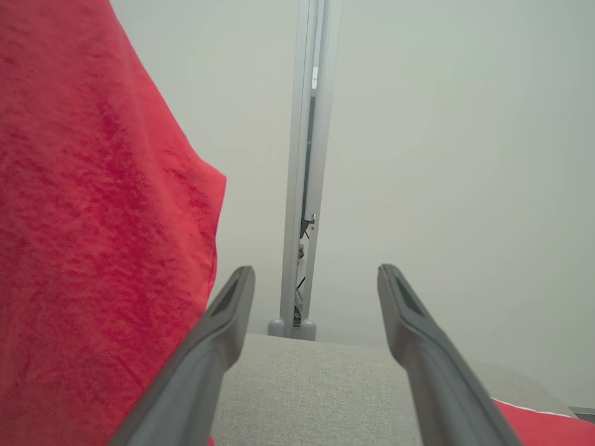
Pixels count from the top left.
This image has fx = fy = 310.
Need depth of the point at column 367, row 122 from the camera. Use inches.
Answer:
24.7
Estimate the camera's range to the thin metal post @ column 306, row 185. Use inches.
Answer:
26.5
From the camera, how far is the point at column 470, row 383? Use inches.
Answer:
2.3
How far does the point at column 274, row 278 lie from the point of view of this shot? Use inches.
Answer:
27.8
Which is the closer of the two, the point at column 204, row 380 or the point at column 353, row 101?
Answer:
point at column 204, row 380
